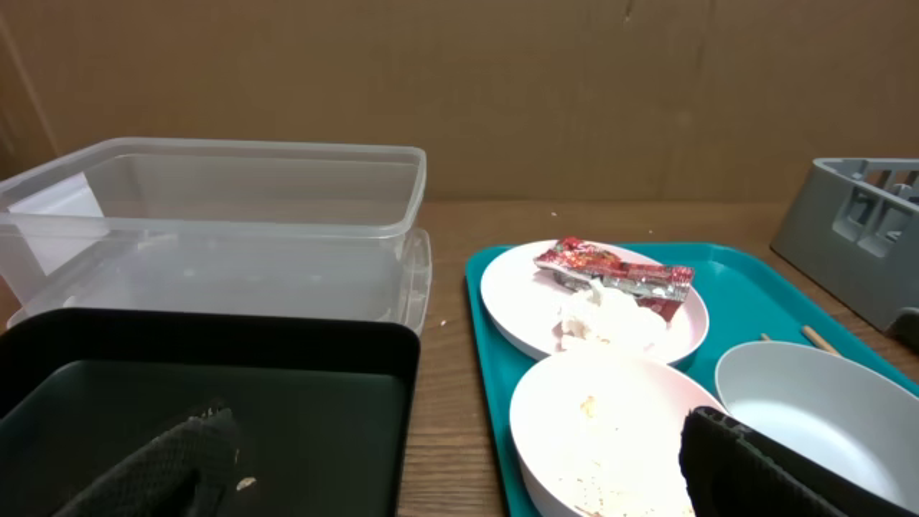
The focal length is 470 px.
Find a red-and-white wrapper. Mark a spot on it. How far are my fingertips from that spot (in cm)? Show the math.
Where the fingertips would meet: pixel (455, 425), depth ≈ 9.5 cm
Red-and-white wrapper: pixel (658, 285), depth ≈ 37.5 cm
Ahead = object depth - fingertip depth = 37.5 - 9.5 = 28.0 cm
Right of the fingertips ≈ 16.0 cm
Down from the fingertips ≈ -1.4 cm
Distance = √(ahead² + right² + down²) = √(28.0² + 16.0² + (-1.4)²) = 32.3 cm
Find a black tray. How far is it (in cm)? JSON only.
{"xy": [106, 371], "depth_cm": 32.3}
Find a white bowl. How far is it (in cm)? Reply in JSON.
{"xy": [806, 395], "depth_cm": 30.4}
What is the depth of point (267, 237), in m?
0.302
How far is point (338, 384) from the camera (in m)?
0.323
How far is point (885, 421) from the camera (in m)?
0.275
